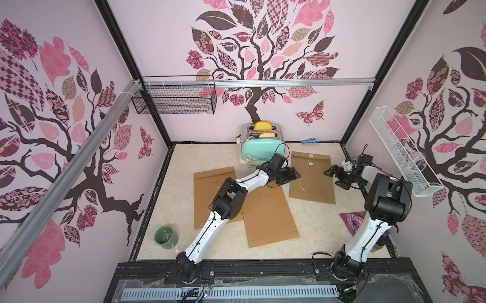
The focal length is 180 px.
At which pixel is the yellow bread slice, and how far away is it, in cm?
(259, 125), 104.4 cm
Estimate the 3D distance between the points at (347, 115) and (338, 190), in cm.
47.5
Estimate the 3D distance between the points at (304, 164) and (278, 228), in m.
0.435
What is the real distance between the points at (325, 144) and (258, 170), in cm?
67.0
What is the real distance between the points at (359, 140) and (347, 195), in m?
0.410
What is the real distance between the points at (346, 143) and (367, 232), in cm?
81.2
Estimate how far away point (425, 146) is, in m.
0.703
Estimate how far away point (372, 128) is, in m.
0.918
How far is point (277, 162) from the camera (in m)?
0.853
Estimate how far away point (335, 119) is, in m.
1.144
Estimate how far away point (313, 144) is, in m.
1.221
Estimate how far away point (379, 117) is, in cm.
86.6
